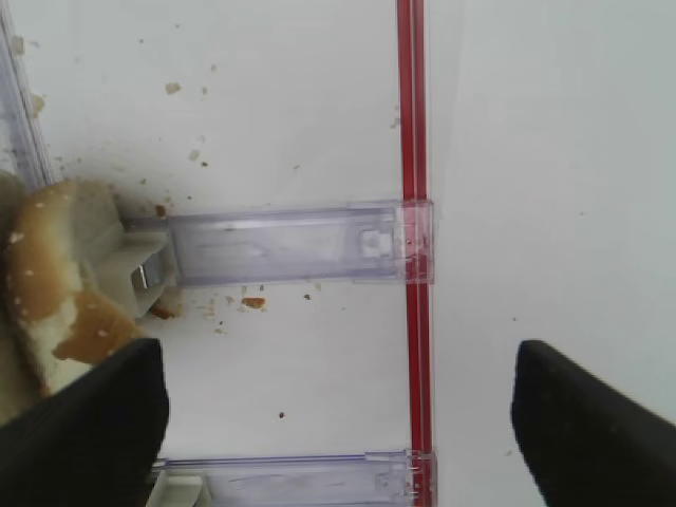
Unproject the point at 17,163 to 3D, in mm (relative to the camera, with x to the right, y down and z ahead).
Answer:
(-140, -32, 225)

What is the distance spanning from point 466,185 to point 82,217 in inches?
5.86

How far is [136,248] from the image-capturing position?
21.3cm

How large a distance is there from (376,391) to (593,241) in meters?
0.124

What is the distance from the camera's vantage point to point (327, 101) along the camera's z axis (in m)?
0.211

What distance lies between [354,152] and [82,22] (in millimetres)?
118

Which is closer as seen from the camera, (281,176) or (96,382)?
(96,382)

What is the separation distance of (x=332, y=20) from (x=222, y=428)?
204 mm

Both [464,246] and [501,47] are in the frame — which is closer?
[501,47]

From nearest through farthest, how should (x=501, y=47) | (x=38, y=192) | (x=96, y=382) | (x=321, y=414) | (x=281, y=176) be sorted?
(x=96, y=382), (x=38, y=192), (x=501, y=47), (x=281, y=176), (x=321, y=414)

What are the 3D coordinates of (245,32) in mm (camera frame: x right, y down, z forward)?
(-37, -80, 203)

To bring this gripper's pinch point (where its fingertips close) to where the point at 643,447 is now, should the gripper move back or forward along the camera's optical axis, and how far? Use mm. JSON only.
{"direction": "back", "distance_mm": 44}

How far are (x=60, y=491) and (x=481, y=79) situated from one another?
0.624 ft

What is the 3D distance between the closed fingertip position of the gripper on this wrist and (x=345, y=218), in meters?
0.116

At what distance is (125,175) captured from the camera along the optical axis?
0.225 m

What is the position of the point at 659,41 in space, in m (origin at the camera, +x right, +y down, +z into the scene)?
(0.122, -0.075, 0.199)

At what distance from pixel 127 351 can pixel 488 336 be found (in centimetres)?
18.0

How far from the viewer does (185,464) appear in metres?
0.276

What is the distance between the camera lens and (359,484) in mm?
279

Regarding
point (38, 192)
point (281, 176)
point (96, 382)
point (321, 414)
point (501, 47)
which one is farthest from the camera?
point (321, 414)

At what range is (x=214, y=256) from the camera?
0.775 feet

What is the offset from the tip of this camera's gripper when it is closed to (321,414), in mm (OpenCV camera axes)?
(-10, 58, 145)

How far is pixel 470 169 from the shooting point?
0.219 metres

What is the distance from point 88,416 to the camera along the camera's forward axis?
0.285ft

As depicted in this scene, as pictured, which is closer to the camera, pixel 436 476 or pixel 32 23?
pixel 32 23

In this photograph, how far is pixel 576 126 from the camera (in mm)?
211

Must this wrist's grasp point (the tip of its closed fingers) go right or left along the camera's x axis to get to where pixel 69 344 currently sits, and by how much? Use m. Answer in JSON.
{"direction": "left", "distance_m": 0.083}
